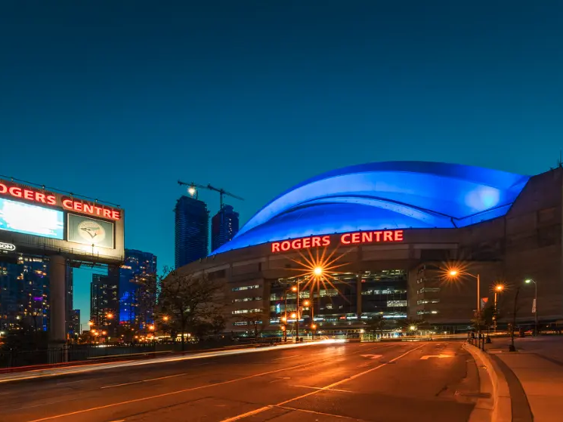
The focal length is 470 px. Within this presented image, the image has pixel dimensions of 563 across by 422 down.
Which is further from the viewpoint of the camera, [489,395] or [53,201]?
[53,201]

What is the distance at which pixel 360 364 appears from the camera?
25.0 meters

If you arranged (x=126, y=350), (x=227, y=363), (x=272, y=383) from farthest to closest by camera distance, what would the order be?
1. (x=126, y=350)
2. (x=227, y=363)
3. (x=272, y=383)

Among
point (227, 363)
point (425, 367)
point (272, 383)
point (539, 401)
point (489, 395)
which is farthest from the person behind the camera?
point (227, 363)

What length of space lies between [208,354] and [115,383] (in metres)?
20.3

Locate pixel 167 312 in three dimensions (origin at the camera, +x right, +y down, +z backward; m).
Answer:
(-12.71, 11.28, -51.85)

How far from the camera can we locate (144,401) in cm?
1379

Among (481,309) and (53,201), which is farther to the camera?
(481,309)

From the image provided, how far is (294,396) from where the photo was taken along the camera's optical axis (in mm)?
14037

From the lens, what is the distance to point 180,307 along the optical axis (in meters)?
48.4

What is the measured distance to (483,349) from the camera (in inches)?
1253

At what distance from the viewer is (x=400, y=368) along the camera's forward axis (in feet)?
74.4

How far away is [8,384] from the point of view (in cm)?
2013

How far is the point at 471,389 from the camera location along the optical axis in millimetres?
15065

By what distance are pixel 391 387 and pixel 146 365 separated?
61.0 ft

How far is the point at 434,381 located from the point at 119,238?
1504 inches

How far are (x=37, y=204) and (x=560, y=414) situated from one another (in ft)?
139

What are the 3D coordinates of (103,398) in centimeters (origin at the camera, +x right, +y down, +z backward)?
(-556, 587, -1453)

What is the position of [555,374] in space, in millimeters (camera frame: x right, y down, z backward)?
(9730, 5791, -16468)

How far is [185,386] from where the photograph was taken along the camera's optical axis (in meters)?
16.9

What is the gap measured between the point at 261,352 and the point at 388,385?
25.1 meters

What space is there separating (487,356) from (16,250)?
37.3 meters

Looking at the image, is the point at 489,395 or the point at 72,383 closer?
the point at 489,395
